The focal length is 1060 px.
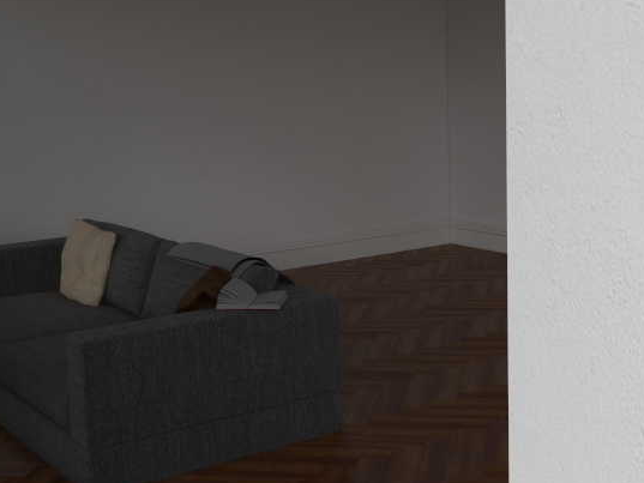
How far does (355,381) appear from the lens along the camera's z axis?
573 centimetres

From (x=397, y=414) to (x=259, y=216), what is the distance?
3.80 meters

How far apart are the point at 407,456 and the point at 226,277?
46.2 inches

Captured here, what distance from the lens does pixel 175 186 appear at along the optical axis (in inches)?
326

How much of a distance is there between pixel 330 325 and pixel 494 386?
1.16m

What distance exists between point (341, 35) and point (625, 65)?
332 inches

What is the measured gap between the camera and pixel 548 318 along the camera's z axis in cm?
79

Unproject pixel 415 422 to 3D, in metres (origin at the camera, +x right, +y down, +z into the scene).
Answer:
(0.44, 0.86, 5.06)

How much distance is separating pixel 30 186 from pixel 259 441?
3.65 m

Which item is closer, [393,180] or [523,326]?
[523,326]

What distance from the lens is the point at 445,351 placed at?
6249 millimetres

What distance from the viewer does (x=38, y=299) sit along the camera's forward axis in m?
6.26

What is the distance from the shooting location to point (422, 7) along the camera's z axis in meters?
9.42

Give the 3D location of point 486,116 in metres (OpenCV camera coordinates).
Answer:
(1.45, -1.10, 9.31)

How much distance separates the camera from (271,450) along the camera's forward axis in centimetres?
477

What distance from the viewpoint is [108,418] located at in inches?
170

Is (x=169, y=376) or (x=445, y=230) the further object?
(x=445, y=230)

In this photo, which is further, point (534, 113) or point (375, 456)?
point (375, 456)

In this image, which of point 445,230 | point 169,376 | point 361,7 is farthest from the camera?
point 445,230

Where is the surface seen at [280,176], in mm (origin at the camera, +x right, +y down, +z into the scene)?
(-346, -536, 8797)

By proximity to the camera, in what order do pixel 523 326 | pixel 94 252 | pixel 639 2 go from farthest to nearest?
pixel 94 252, pixel 523 326, pixel 639 2

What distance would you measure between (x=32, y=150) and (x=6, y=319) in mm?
2174

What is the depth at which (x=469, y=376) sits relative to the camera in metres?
5.74
